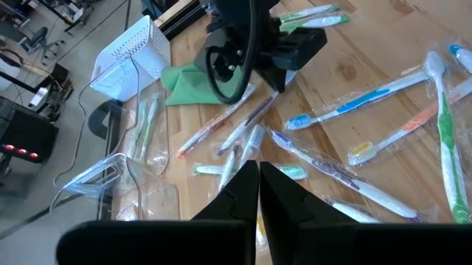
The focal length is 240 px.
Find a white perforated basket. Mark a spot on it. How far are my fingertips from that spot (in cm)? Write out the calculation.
Where the fingertips would meet: pixel (259, 176), depth ≈ 11.0 cm
White perforated basket: pixel (119, 78), depth ≈ 54.7 cm
Ahead = object depth - fingertip depth = 54.7 - 11.0 = 43.7 cm
Right of the fingertips ≈ -28.3 cm
Down from the fingertips ≈ -14.9 cm
Total distance = sqrt(ahead^2 + right^2 + down^2) = sqrt(43.7^2 + (-28.3)^2 + (-14.9)^2) = 54.2 cm
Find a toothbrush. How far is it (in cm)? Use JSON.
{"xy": [454, 186], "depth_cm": 20.6}
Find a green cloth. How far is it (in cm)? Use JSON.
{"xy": [184, 80], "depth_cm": 45.5}
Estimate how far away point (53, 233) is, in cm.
210.1
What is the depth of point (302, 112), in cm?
32.8
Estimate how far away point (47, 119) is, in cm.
313.5
